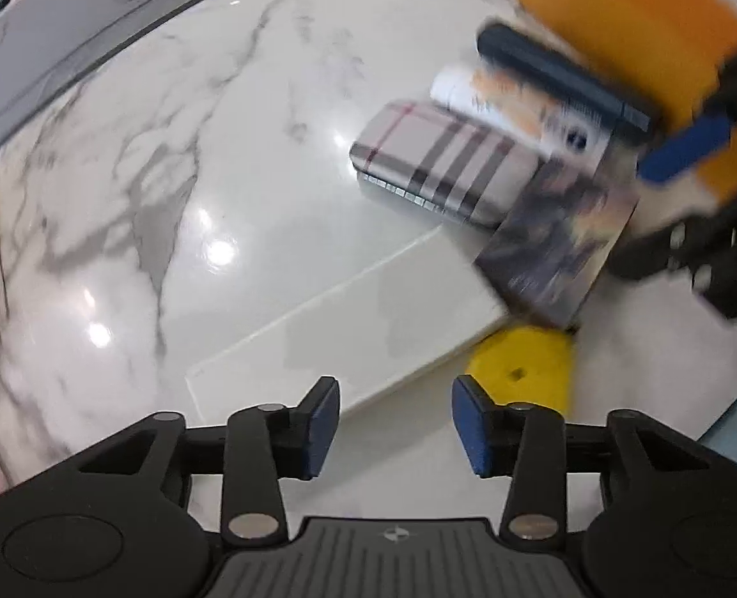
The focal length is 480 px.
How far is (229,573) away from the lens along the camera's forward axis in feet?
0.173

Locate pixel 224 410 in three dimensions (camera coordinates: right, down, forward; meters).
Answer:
(-0.071, 0.055, 0.222)

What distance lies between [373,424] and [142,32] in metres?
1.466

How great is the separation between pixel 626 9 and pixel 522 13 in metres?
0.127

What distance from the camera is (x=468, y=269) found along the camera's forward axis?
8.80 inches

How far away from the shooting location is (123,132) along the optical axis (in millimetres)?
366

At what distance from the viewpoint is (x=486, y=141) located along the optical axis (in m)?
0.261

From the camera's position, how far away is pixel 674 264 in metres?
0.133

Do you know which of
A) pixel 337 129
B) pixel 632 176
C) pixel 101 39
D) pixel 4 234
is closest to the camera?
pixel 632 176

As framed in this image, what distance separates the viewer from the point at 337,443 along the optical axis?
235 millimetres

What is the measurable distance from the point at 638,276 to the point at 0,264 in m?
0.475

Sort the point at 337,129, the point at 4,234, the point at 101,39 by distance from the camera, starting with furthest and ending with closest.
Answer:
1. the point at 101,39
2. the point at 4,234
3. the point at 337,129

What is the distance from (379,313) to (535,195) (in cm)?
10.5

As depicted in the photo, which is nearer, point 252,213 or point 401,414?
point 401,414

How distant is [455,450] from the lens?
0.223 m

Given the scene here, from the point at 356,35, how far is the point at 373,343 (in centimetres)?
27.2

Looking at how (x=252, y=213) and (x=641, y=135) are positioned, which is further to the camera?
(x=252, y=213)

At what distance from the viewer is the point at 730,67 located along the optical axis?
141 mm

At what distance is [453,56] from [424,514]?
1.013 feet

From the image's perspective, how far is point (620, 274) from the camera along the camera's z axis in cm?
16.7

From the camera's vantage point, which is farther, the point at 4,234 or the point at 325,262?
the point at 4,234

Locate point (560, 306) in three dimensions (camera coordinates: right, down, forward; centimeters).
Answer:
(9.1, 0.4, 21.4)

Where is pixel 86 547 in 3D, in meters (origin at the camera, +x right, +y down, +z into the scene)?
(-0.040, 0.035, 0.052)
